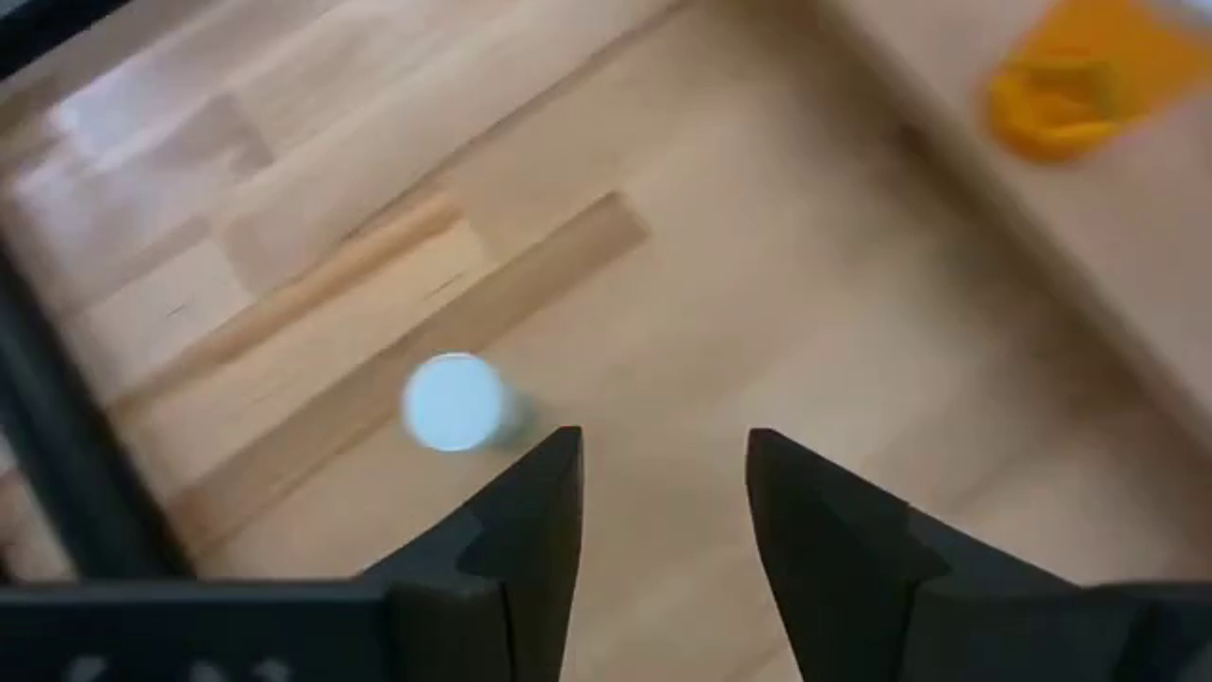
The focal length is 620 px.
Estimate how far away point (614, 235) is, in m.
0.229
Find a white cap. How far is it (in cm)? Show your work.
Position in the image: (457, 400)
Edge pixels: (458, 353), (458, 449)
Span in pixels = 449 - 353 = 96 px
Real span ~ 2.6 cm
Depth = focal length * real span / span in pixels = 620 * 2.6 / 96 = 16.8 cm
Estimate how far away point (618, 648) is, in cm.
21.0
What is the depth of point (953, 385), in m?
0.218
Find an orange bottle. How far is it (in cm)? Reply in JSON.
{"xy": [1112, 55], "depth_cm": 16.6}
